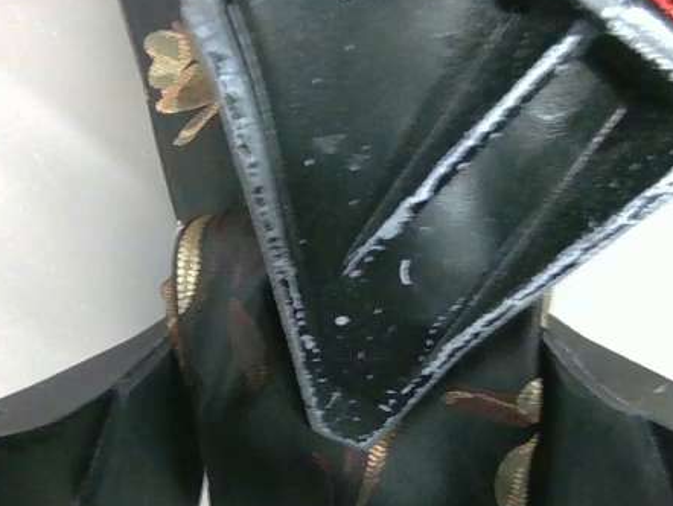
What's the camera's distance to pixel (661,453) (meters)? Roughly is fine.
The depth is 0.06 meters.
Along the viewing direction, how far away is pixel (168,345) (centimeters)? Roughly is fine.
Close to 11 centimeters.
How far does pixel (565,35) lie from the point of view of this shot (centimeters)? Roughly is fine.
That's 7 centimeters.
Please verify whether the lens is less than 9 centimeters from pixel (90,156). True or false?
False
